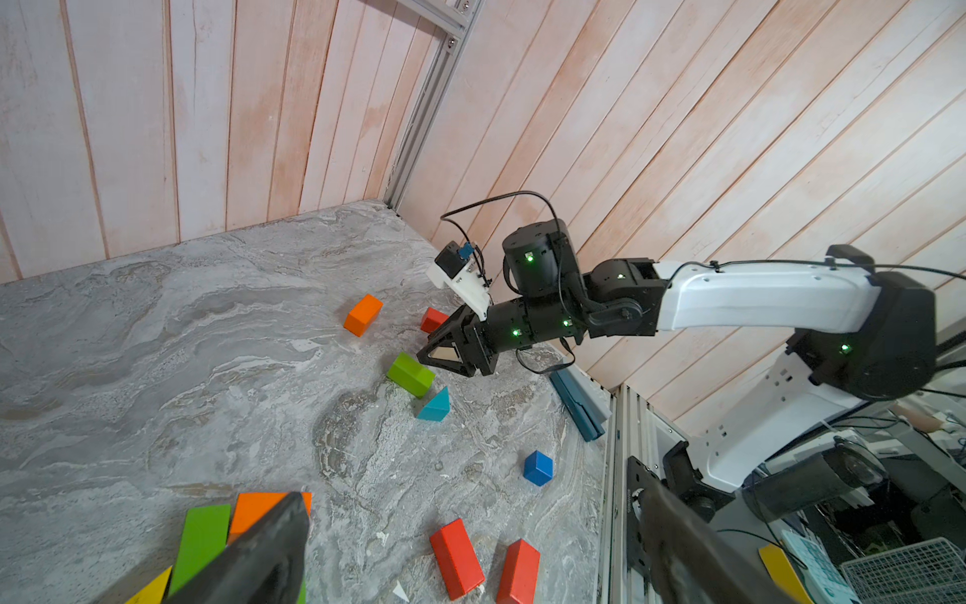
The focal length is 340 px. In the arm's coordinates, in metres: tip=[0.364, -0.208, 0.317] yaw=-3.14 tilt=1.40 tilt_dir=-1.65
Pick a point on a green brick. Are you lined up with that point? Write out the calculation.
Green brick: pixel (407, 372)
Where the gripper would land, going straight down: below the picture
Error right in the picture ≈ 0.031 m
Error up in the picture ≈ 0.274 m
Picture right, in the arm's axes = (cos(yaw), sin(yaw)) = (cos(-3.14), sin(-3.14)) = (-1.000, -0.002)
Picture up, in the arm's axes = (-sin(yaw), cos(yaw)) = (0.002, -1.000)
Move = error right × picture right + error up × picture up = 0.031 × (-1.000, -0.002) + 0.274 × (0.002, -1.000) = (-0.030, -0.274) m
Goal = tip + move = (0.364, -0.208) + (-0.030, -0.274) = (0.334, -0.482) m
Length of the move = √((-0.030)² + (-0.274)²) = 0.276 m
Lined up (within 0.02 m)? 0.276 ≥ 0.02, so no
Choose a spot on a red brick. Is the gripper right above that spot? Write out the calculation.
Red brick: pixel (451, 544)
Where the gripper would land, going straight down: below the picture
Error right in the picture ≈ 0.112 m
Error up in the picture ≈ 0.093 m
Picture right, in the arm's axes = (cos(yaw), sin(yaw)) = (cos(-3.14), sin(-3.14)) = (-1.000, -0.002)
Picture up, in the arm's axes = (-sin(yaw), cos(yaw)) = (0.002, -1.000)
Move = error right × picture right + error up × picture up = 0.112 × (-1.000, -0.002) + 0.093 × (0.002, -1.000) = (-0.112, -0.093) m
Goal = tip + move = (0.364, -0.208) + (-0.112, -0.093) = (0.252, -0.301) m
Length of the move = √((-0.112)² + (-0.093)²) = 0.146 m
Lined up (within 0.02 m)? 0.146 ≥ 0.02, so no
